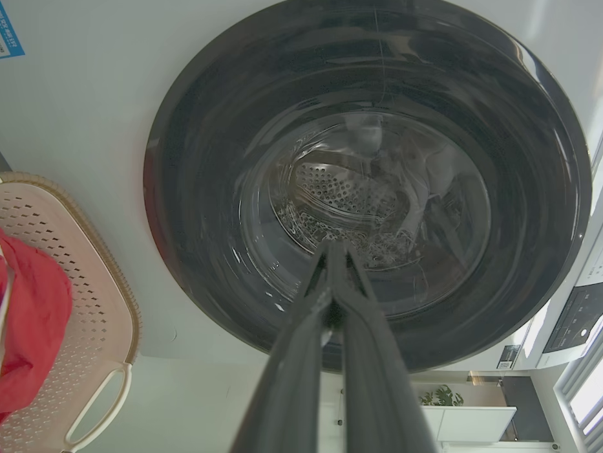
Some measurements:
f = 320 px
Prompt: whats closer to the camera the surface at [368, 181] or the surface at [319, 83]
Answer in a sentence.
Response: Of the surface at [368, 181] and the surface at [319, 83], the camera is closer to the surface at [319, 83].

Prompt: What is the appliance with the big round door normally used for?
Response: It is used for washing clothes and other laundry.

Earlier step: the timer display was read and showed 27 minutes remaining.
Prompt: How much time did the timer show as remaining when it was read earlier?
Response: 27 minutes

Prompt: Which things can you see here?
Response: Washing machine, basket, red cloth, gripper, plant, white cabinet

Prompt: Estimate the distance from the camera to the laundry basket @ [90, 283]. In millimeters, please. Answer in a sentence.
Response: The laundry basket @ [90, 283] lies at roughly 438 millimeters from the camera.

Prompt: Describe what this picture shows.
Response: A gripper points at the dark round door of a white front-loading washing machine, with a pale basket holding something red off to the left.

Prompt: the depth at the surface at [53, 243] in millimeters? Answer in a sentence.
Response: The distance from the camera to the surface at [53, 243] comes out to 405 millimeters.

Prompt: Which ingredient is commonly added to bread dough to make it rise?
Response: Yeast

